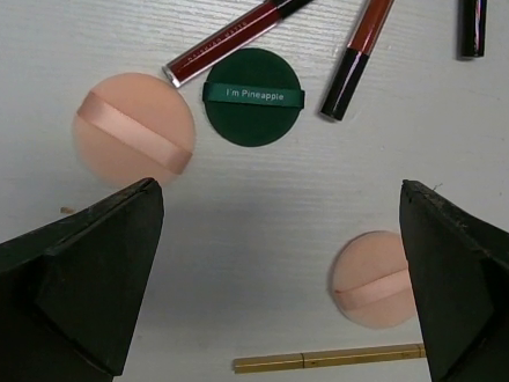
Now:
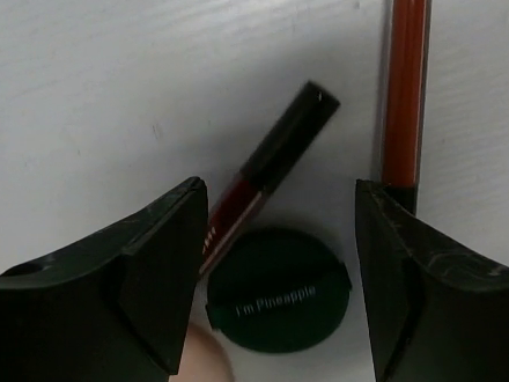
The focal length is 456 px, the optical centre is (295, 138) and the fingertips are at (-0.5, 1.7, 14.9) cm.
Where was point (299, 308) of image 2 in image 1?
[267, 106]
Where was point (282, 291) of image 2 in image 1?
[261, 90]
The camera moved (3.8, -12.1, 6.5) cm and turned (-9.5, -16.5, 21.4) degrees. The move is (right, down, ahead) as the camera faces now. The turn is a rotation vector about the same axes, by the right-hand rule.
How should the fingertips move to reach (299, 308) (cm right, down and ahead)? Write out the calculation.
Match in image 1: (267, 106)
Lens distortion: small
Without the rotation = (267, 106) rotated by (9.5, 16.5, -21.4) degrees = (373, 16)
Disparity in y = 16 - 308 = -292 px
Pixels from centre = 16 - 138 = -122 px
Depth = (focal length * move down - pixels from centre * move ahead) / disparity = (456 * (-12.1) - (-122) * 6.5) / (-292) = (-5517.6 - (-793)) / (-292) = -4724.6 / (-292) = 16.2 cm
Right of the camera = (x - centre x) * depth / focal length = (299 - 295) * 16.2 / 456 = 0.1 cm
Down from the camera = (y - centre y) * depth / focal length = (308 - 138) * 16.2 / 456 = 6.0 cm
Offset = (right, down, depth) - fingertips = (0.1, 6.0, 16.2) - (-0.5, 1.7, 14.9) = (0.6, 4.3, 1.3) cm
Between the fingers? no
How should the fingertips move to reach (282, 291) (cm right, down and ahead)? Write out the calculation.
Match in image 1: (261, 90)
Lens distortion: small
Without the rotation = (261, 90) rotated by (9.5, 16.5, -21.4) degrees = (361, 3)
Disparity in y = 3 - 291 = -288 px
Pixels from centre = 3 - 138 = -135 px
Depth = (focal length * move down - pixels from centre * move ahead) / disparity = (456 * (-12.1) - (-135) * 6.5) / (-288) = (-5517.6 - (-877.5)) / (-288) = -4640.1 / (-288) = 16.1 cm
Right of the camera = (x - centre x) * depth / focal length = (282 - 295) * 16.1 / 456 = -0.5 cm
Down from the camera = (y - centre y) * depth / focal length = (291 - 138) * 16.1 / 456 = 5.4 cm
Offset = (right, down, depth) - fingertips = (-0.5, 5.4, 16.1) - (-0.5, 1.7, 14.9) = (0.0, 3.7, 1.2) cm
Between the fingers? no
